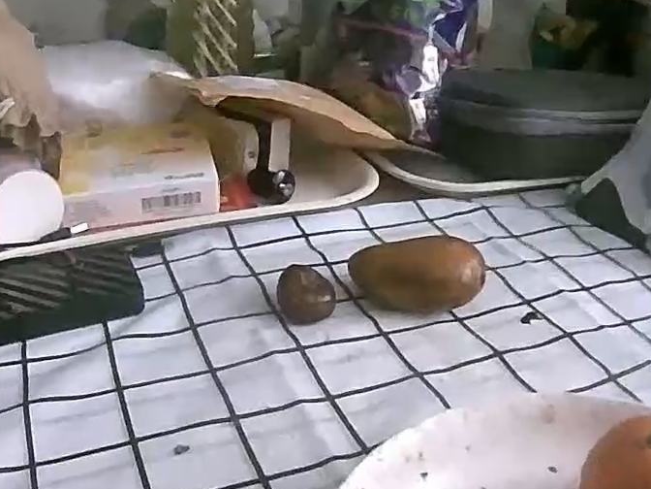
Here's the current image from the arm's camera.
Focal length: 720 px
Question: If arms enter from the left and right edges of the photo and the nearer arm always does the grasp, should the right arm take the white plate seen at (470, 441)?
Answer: yes

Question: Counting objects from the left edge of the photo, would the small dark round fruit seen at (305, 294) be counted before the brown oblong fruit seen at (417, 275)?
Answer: yes

